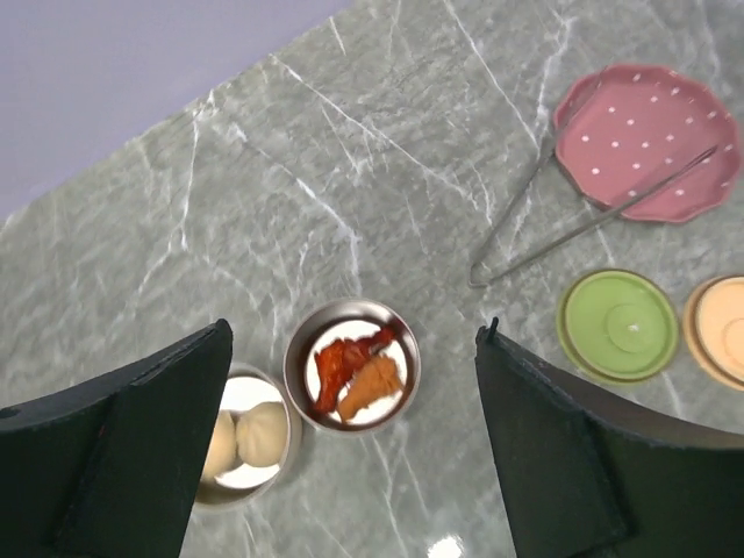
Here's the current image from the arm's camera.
Q1. Along the gripper's pointing direction, would the green lid lie beyond a 11 cm advance? (Y/N)
A1. Y

Q2. Is the green lid to the gripper's left or to its right?
A2. right

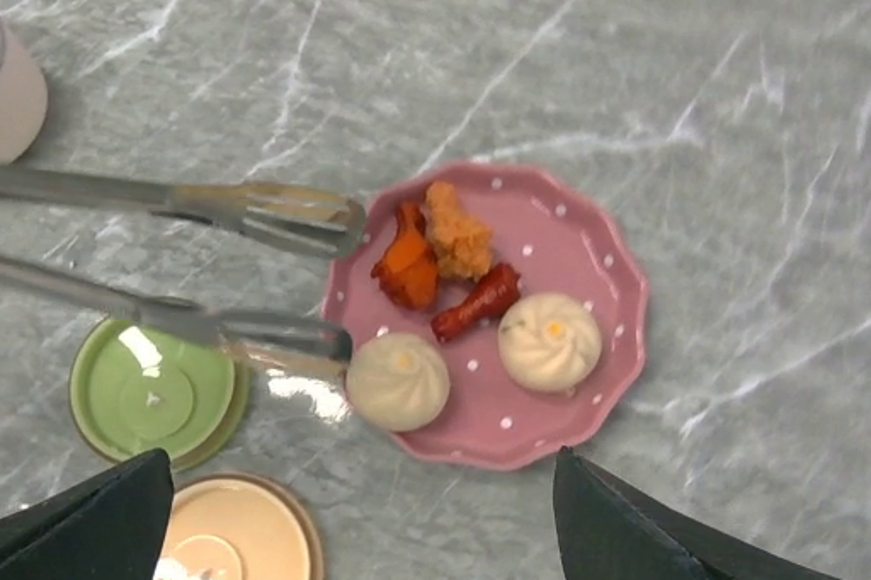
Q3. Along the gripper's pointing direction, would the pink plate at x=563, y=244 lie beyond a 37 cm advance? (Y/N)
A3. N

Q4. Is the pink plate to the gripper's left or to its right?
A4. right

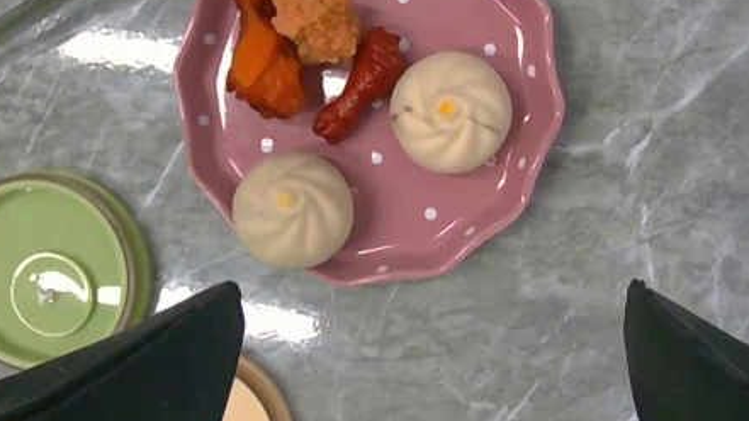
Q5. Along the gripper's pointing direction, would the green lid at x=50, y=272 lie beyond a 5.8 cm advance? (Y/N)
A5. Y

Q6. Is the green lid at x=50, y=272 to the gripper's left or to its right?
A6. left

